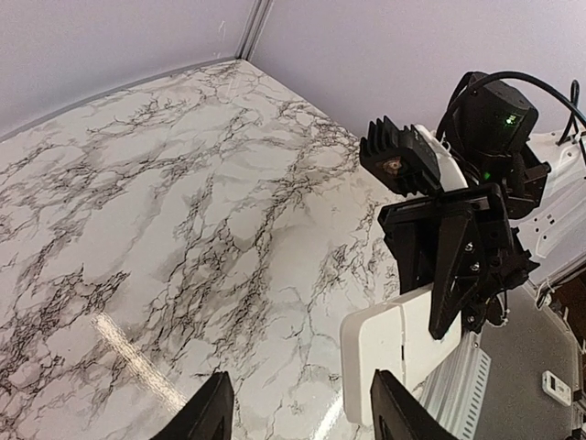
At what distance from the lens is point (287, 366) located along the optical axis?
0.321 meters

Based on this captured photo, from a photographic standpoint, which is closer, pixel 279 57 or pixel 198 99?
pixel 198 99

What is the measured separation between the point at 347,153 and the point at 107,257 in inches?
19.09

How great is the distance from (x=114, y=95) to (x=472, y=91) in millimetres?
556

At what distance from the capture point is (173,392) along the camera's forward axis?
0.843 ft

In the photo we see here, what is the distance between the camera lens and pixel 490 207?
18.9cm

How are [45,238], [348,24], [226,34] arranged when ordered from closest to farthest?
1. [45,238]
2. [348,24]
3. [226,34]

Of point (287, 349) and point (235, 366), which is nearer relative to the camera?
point (235, 366)

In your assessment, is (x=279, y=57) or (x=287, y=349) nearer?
(x=287, y=349)

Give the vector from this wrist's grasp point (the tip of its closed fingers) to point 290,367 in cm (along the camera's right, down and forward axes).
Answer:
(-1.0, 10.4, 22.8)

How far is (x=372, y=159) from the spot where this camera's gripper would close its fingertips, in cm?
12.6

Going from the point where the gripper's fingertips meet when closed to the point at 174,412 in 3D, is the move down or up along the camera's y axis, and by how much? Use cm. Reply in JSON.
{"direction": "down", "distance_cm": 12.7}

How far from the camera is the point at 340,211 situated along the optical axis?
505mm

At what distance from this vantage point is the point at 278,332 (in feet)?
1.122

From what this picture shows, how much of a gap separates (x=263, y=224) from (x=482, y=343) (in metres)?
0.431

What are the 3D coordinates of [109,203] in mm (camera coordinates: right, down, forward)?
(-243, -29, 346)

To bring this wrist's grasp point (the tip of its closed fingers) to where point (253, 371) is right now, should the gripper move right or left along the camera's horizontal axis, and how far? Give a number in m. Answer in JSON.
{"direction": "left", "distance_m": 0.050}

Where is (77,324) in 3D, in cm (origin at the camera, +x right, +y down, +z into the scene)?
(-22.8, 10.0, 25.2)

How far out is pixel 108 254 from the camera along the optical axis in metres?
0.310

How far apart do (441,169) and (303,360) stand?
0.254m

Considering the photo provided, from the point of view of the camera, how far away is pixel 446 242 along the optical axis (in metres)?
0.182

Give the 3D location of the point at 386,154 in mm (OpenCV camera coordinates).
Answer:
(49, -40, 163)

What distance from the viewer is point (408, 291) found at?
0.623 feet

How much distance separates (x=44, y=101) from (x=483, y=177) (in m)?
0.633

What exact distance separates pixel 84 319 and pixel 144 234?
0.127 metres

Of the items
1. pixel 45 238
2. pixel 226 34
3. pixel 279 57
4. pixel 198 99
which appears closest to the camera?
pixel 45 238

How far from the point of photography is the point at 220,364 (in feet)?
0.964
